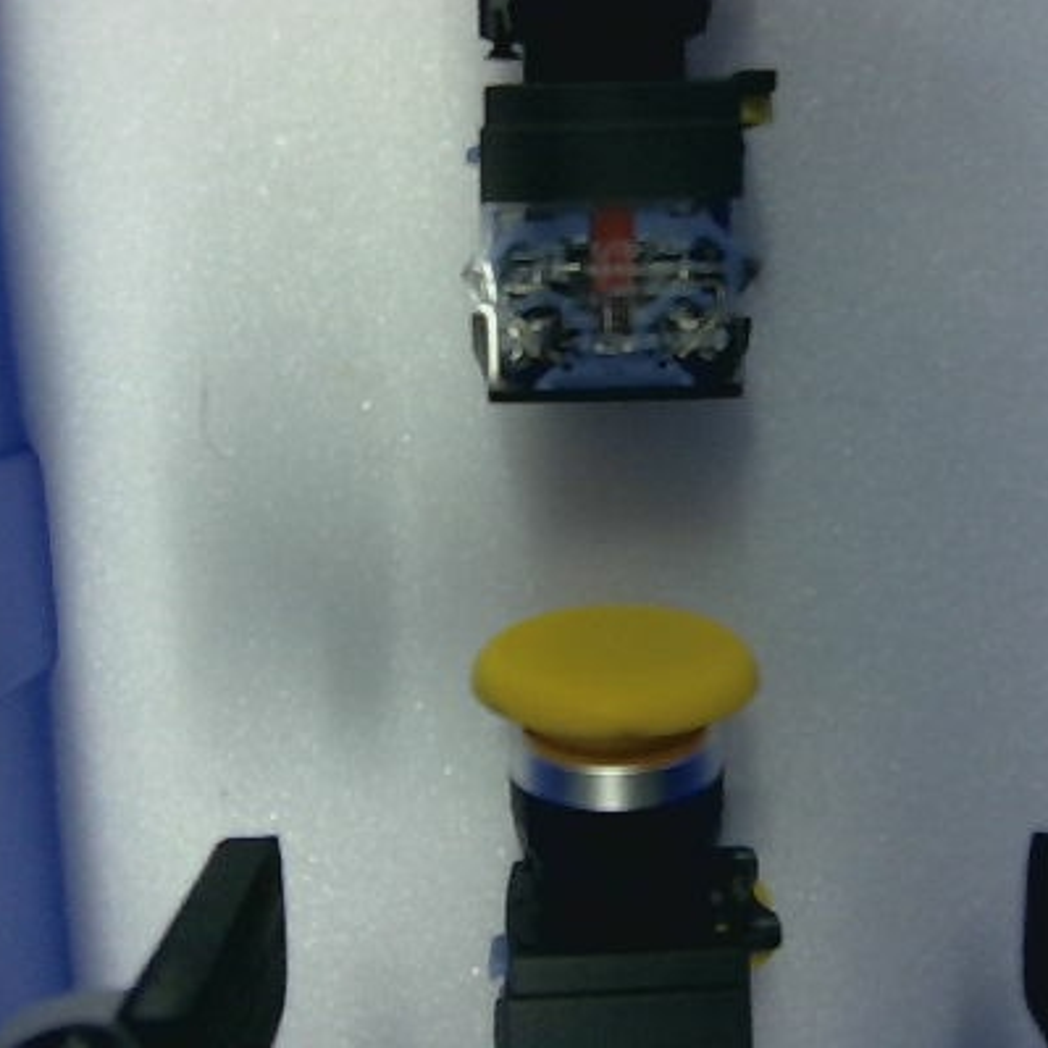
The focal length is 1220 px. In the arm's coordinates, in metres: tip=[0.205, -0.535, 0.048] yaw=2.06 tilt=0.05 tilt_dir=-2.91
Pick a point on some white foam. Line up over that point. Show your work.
White foam: pixel (305, 521)
Where the gripper would land: (666, 859)
Error right in the picture ≈ -0.051 m
Error up in the picture ≈ 0.042 m
Picture right, in the arm's axes = (cos(yaw), sin(yaw)) = (cos(2.06), sin(2.06)) = (-0.470, 0.883)
Picture up, in the arm's axes = (-sin(yaw), cos(yaw)) = (-0.883, -0.470)
Move = error right × picture right + error up × picture up = -0.051 × (-0.470, 0.883) + 0.042 × (-0.883, -0.470) = (-0.013, -0.065) m
Target = tip + move = (0.205, -0.535) + (-0.013, -0.065) = (0.192, -0.600) m
Distance to move = √((-0.013)² + (-0.065)²) = 0.066 m
Lined up before moving (within 0.02 m)? 0.066 ≥ 0.02, so no
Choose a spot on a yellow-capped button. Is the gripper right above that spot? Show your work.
Yellow-capped button: pixel (597, 678)
Where the gripper would land: (666, 859)
Error right in the picture ≈ -0.008 m
Error up in the picture ≈ 0.023 m
Picture right, in the arm's axes = (cos(yaw), sin(yaw)) = (cos(2.06), sin(2.06)) = (-0.470, 0.883)
Picture up, in the arm's axes = (-sin(yaw), cos(yaw)) = (-0.883, -0.470)
Move = error right × picture right + error up × picture up = -0.008 × (-0.470, 0.883) + 0.023 × (-0.883, -0.470) = (-0.017, -0.018) m
Target = tip + move = (0.205, -0.535) + (-0.017, -0.018) = (0.188, -0.553) m
Distance to move = √((-0.017)² + (-0.018)²) = 0.025 m
Lined up (within 0.02 m)? 0.025 ≥ 0.02, so no
